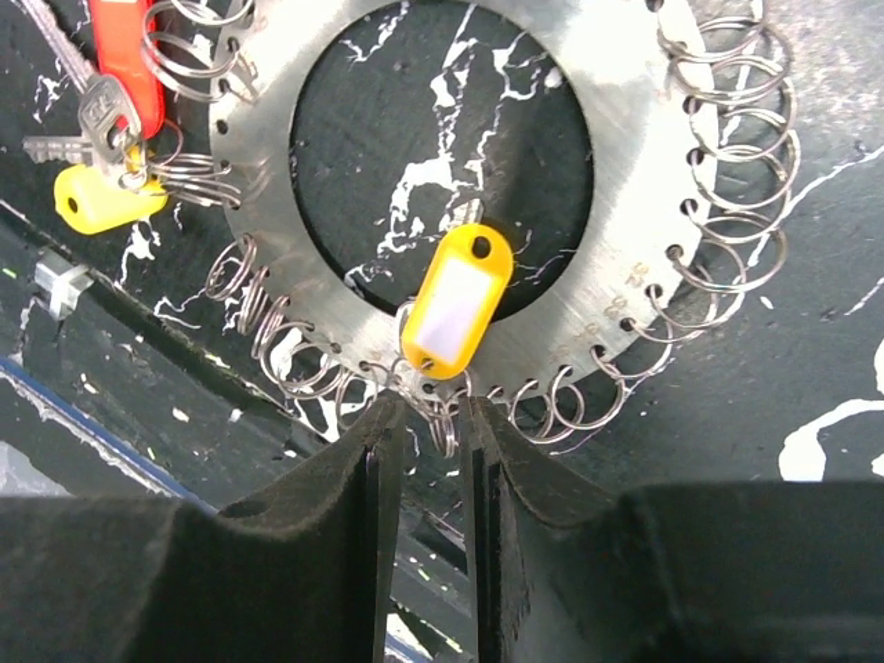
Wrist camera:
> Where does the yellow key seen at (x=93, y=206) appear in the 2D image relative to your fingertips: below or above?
above
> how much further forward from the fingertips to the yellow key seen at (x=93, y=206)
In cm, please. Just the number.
7.0
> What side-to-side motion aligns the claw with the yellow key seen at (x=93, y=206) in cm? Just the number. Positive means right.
-10.9
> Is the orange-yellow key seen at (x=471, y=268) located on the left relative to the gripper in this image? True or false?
false
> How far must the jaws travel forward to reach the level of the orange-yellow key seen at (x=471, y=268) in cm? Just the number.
2.6
